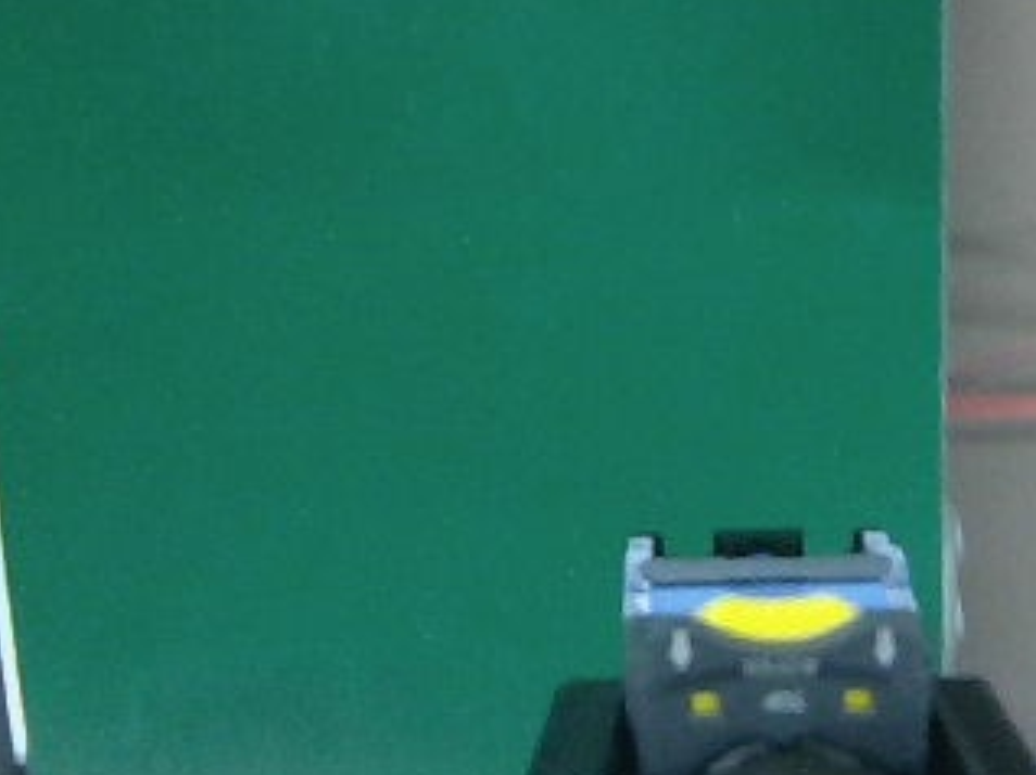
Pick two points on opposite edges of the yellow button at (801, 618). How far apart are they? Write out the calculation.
Physical size ≈ 1.5 cm
Endpoints: (705, 622), (858, 616)
Size in the image = sqrt((858 - 705)^2 + (622 - 616)^2) = 153 px
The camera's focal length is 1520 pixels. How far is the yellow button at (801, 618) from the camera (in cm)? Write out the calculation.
Distance = focal length * physical size / size in the image = 1520 * 1.5 / 153 = 14.9 cm
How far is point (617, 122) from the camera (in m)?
0.229
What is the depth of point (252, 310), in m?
0.231
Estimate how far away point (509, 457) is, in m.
0.238
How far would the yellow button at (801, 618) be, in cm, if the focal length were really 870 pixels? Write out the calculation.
Distance = focal length * physical size / size in the image = 870 * 1.5 / 153 = 8.5 cm
